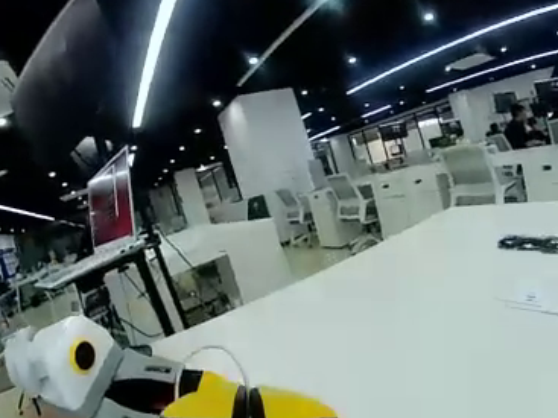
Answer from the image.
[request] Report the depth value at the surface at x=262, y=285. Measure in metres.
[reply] 2.223 m
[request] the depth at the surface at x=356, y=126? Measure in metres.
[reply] 5.404 m
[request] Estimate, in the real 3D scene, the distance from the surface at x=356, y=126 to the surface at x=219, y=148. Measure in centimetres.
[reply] 238.1 cm
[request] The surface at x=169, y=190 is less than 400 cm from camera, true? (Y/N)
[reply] N
